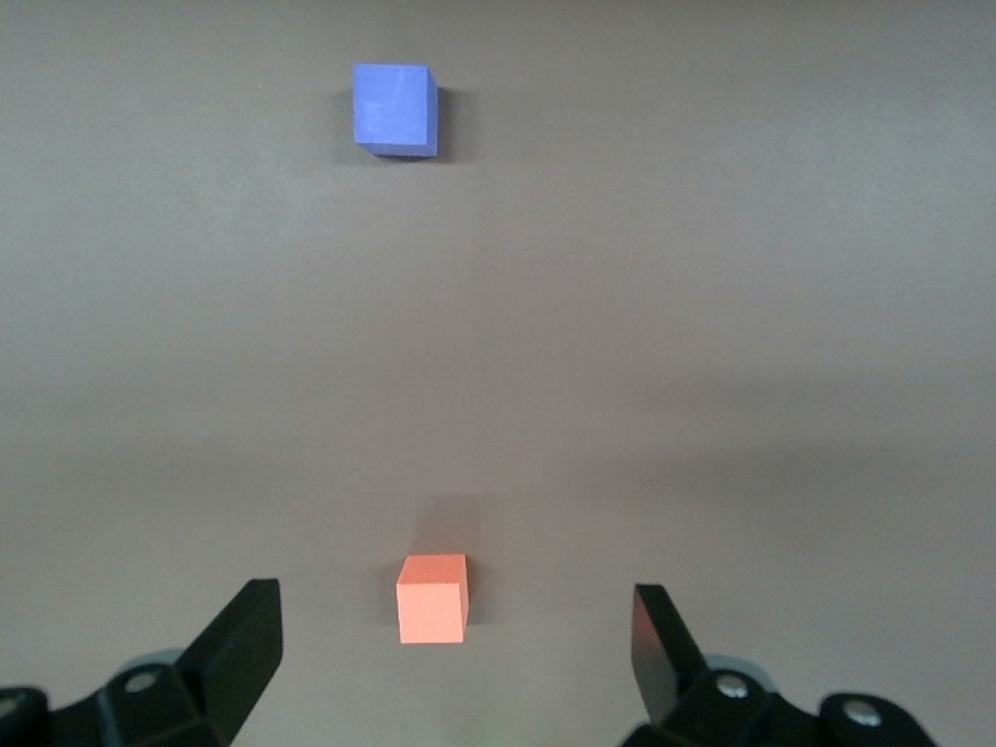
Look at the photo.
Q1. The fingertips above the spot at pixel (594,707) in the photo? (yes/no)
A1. Yes.

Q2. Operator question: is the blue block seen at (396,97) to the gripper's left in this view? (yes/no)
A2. yes

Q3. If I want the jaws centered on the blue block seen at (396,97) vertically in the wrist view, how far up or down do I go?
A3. In the gripper's frame, the blue block seen at (396,97) sits relative to its pointing line, up or down, at 24.4 centimeters up.

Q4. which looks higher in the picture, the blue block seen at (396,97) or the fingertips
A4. The blue block seen at (396,97) is higher in the picture.

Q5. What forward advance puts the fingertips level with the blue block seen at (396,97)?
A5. For the fingertips to be even with the blue block seen at (396,97), the arm must advance 34.6 centimeters.

